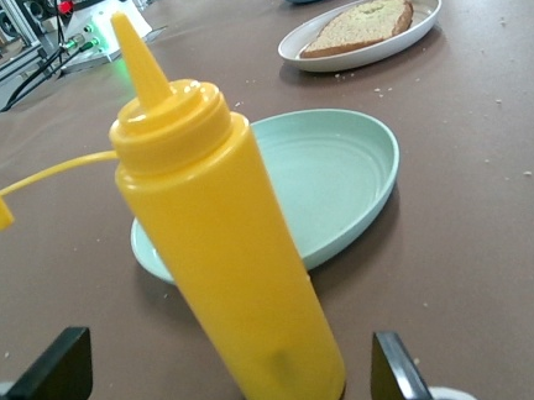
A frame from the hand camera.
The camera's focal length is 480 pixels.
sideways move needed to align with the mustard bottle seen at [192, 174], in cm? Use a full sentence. The side-to-side move that centers the gripper on the mustard bottle seen at [192, 174] is 1 centimeter left.
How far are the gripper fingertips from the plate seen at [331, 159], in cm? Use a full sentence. Measured at the fingertips, my distance to the plate seen at [331, 159] is 22 centimeters.
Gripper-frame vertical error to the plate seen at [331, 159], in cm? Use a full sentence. In the gripper's own frame, the vertical correction needed to align with the plate seen at [331, 159] is 4 centimeters up.
